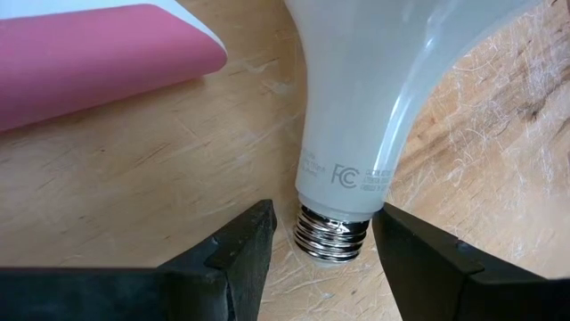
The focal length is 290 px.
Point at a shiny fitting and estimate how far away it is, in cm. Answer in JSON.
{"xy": [329, 239], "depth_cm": 9.8}
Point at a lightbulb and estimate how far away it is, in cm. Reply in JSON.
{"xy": [383, 45], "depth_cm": 8.0}
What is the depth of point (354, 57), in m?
0.082
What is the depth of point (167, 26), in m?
0.067
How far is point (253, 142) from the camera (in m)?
0.105
